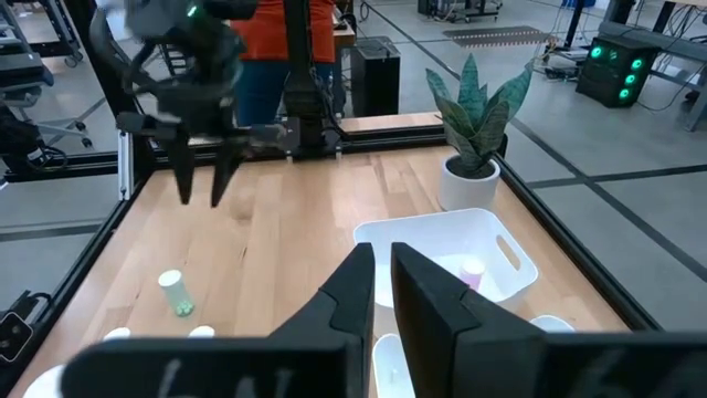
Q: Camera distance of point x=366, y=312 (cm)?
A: 6.8 centimetres.
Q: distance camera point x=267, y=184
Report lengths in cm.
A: 70.6 centimetres.
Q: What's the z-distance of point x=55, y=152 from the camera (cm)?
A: 77.6 centimetres.
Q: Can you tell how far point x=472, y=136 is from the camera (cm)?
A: 52.9 centimetres.
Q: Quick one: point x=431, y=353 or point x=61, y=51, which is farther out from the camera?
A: Point x=61, y=51.
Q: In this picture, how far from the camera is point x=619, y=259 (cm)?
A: 164.7 centimetres.
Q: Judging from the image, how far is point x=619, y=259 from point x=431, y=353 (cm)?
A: 201.3 centimetres.
